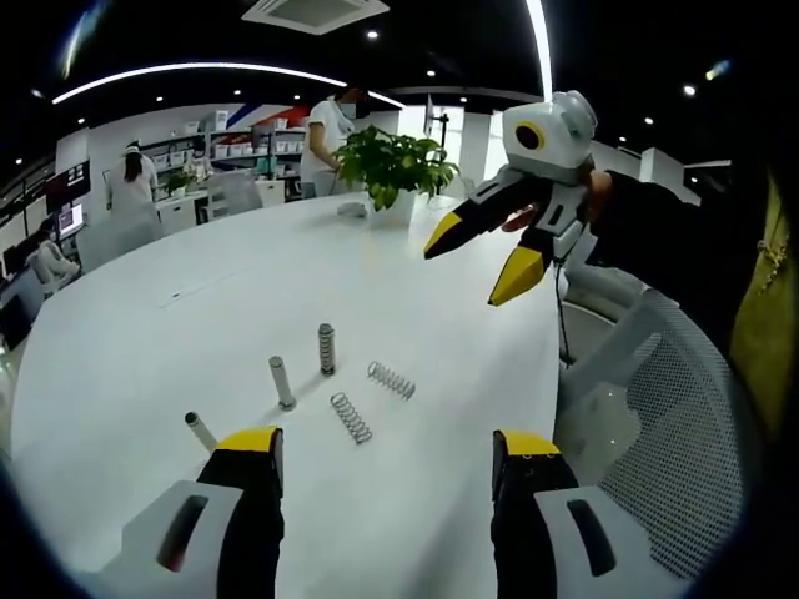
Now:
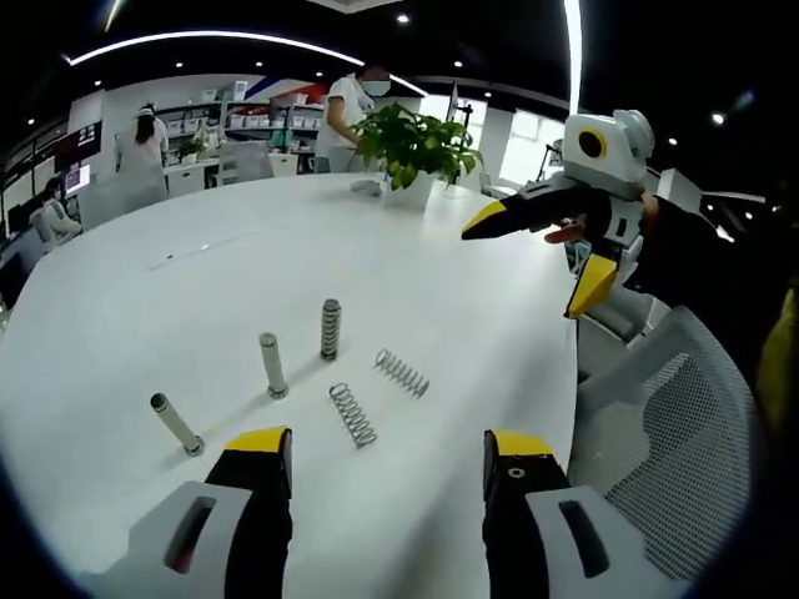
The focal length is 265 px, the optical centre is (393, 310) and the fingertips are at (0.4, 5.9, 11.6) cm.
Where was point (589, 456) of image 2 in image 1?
[574, 441]
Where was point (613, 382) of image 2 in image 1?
[590, 368]
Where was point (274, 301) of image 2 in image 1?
[275, 328]
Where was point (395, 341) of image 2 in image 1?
[384, 353]
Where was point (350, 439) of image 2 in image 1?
[350, 438]
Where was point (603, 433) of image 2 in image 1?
[587, 418]
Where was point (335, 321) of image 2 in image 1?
[329, 341]
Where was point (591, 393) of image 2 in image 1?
[571, 381]
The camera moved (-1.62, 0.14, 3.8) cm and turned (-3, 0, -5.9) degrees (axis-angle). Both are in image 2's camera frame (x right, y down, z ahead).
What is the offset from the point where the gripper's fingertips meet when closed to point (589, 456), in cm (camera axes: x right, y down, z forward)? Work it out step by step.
In image 1: (574, 441)
Lens distortion: too large to triangulate
Depth by eye ≈ 17.8 cm
Right of the camera ≈ 19.5 cm
Down from the camera ≈ 14.4 cm
Offset = (right, down, depth) - fingertips = (19.5, 14.4, 17.8) - (0.4, 5.9, 11.6) = (19.1, 8.5, 6.2) cm
Between the fingers? no
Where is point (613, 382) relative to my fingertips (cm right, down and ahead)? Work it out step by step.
In image 1: (590, 368)
Lens distortion: too large to triangulate
Depth by eye ≈ 21.0 cm
Right of the camera ≈ 24.5 cm
Down from the camera ≈ 8.0 cm
Offset = (right, down, depth) - fingertips = (24.5, 8.0, 21.0) - (0.4, 5.9, 11.6) = (24.1, 2.1, 9.4) cm
Between the fingers? no
